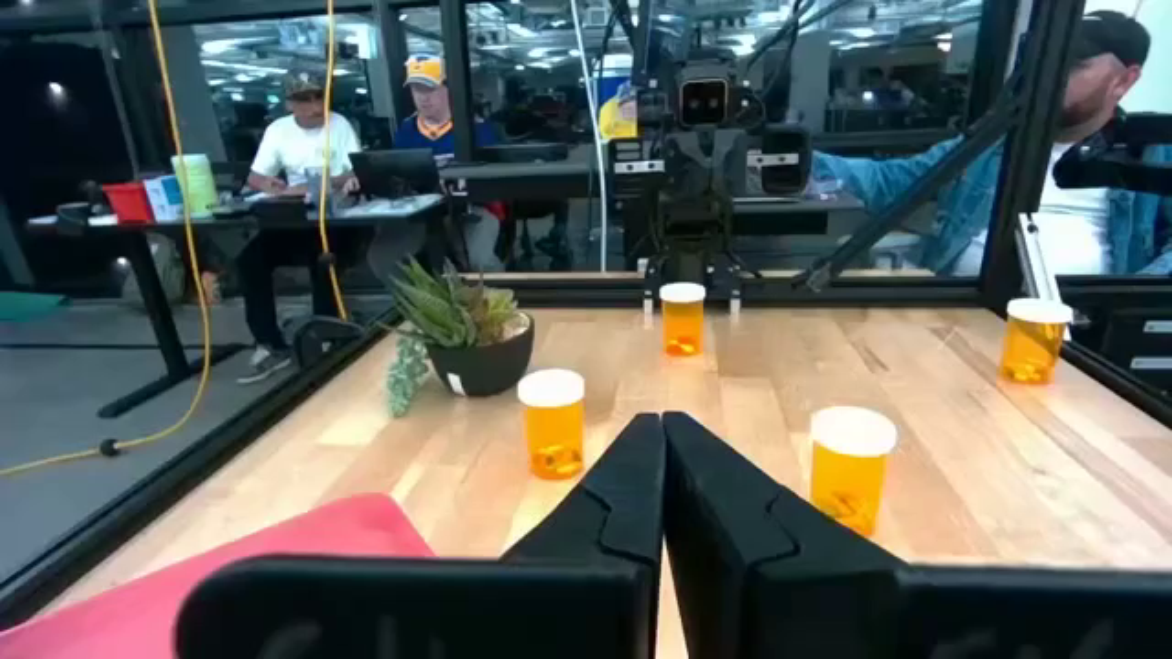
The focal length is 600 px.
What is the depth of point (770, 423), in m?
0.470
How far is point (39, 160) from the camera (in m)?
3.414
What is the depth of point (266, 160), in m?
2.597
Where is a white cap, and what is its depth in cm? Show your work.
Location: (552, 387)
Edge pixels: (519, 388), (583, 388)
Size in pixels = 583 - 519 = 64 px
Real size: about 4.3 cm
Distance from the camera = focal length * real size / size in pixels = 600 * 4.3 / 64 = 40.3 cm
